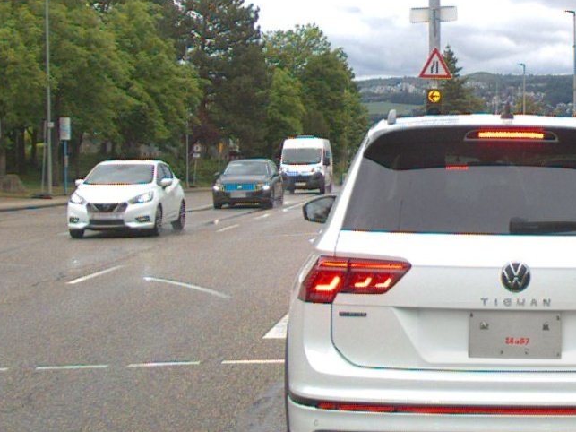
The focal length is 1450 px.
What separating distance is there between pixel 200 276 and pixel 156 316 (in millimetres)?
4652

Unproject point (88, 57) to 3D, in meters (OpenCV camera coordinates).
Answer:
(-8.76, -6.72, 65.76)

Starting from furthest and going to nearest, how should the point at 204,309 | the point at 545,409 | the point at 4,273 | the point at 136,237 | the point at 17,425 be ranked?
the point at 136,237
the point at 4,273
the point at 204,309
the point at 17,425
the point at 545,409

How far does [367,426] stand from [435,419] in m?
0.25

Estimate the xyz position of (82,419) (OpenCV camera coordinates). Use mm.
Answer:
(-1176, 1121, 8735)

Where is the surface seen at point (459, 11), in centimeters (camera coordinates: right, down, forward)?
(422, -482, 3543)

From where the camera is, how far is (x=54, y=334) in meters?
13.0

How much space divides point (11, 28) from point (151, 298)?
148 feet

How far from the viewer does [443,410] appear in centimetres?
534

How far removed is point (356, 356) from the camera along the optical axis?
5480 mm

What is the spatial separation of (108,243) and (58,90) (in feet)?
137

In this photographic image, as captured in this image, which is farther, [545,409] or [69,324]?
[69,324]

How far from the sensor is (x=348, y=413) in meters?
5.42

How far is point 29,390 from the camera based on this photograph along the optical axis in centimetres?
995

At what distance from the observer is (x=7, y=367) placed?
35.9 ft

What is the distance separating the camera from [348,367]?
5427 millimetres

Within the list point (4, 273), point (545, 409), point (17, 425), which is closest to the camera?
point (545, 409)

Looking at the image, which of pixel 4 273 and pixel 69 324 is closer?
pixel 69 324

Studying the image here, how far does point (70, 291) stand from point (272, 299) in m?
2.84

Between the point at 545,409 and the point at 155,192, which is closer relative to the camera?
the point at 545,409

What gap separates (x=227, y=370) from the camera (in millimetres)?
10435

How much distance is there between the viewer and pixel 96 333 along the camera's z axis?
42.8 ft

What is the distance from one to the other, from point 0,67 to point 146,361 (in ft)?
166
